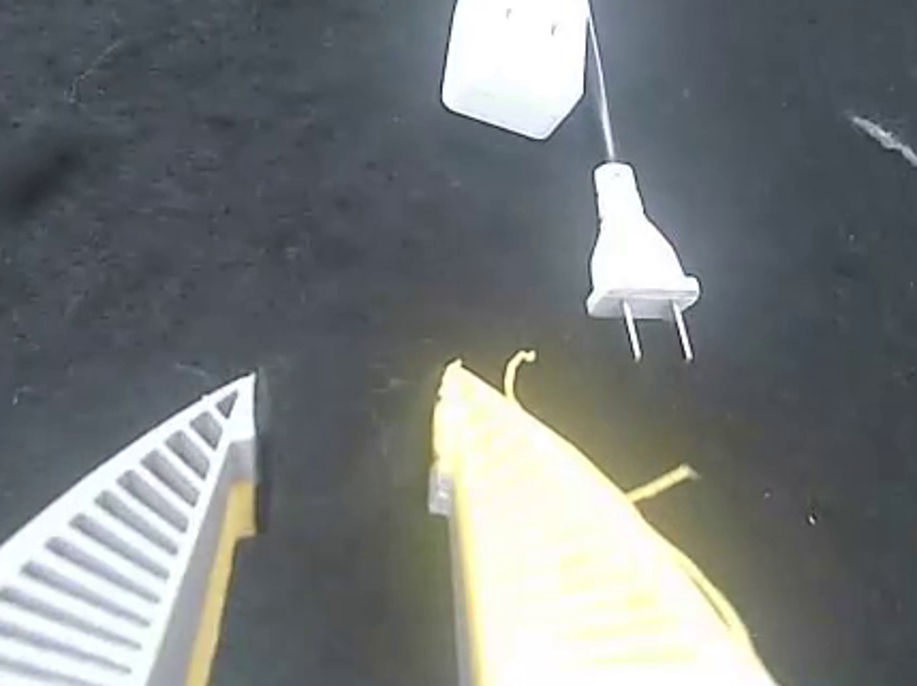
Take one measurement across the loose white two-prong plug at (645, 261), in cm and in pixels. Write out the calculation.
True size ~ 2.0 cm
Opposite edges: (590, 258), (680, 263)
Size in the image = sqrt((680 - 590)**2 + (263 - 258)**2) = 90 px
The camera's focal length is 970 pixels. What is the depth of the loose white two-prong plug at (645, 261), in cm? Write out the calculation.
Depth = focal length * true size / size in the image = 970 * 2.0 / 90 = 21.6 cm
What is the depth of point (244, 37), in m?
0.24
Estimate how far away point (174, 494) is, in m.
0.11
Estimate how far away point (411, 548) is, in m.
0.19
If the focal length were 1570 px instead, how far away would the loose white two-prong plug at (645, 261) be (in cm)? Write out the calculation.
Depth = focal length * true size / size in the image = 1570 * 2.0 / 90 = 34.9 cm
